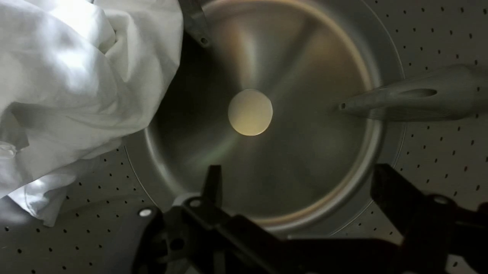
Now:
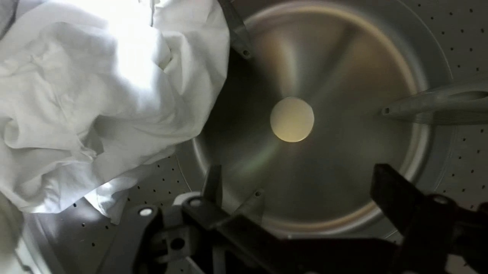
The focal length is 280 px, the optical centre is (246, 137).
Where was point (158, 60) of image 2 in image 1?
[97, 41]
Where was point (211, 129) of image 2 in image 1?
[166, 120]
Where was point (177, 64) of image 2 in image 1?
[122, 48]
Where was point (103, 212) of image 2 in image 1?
[34, 213]
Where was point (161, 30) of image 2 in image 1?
[103, 8]
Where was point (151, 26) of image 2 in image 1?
[92, 2]
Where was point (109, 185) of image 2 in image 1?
[40, 182]
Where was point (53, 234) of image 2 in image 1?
out of view
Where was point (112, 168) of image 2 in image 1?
[42, 163]
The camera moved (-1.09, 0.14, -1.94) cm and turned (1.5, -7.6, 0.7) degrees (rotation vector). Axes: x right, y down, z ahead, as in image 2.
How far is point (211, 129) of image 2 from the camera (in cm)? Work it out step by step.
Match in image 1: (166, 120)
Lens distortion: small
With the camera's turn undone = (166, 120) rotated by (-1.5, 7.6, -0.7) degrees = (205, 128)
Parallax in x = 205 - 211 = -6 px, too small to triangulate
Depth ~ 56.3 cm
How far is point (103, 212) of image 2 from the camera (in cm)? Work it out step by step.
Match in image 1: (34, 213)
Lens distortion: small
With the camera's turn undone = (34, 213) rotated by (-1.5, 7.6, -0.7) degrees = (87, 216)
Parallax in x = 87 - 103 = -16 px
Pixels from centre = 87 - 246 = -159 px
Depth = (focal length * move right - pixels from centre * move ahead) / parallax = (280 * (-1.09) - (-159) * (-1.94)) / (-16) = (-305.2 - 308.46) / (-16) = -613.66 / (-16) = 38.4 cm
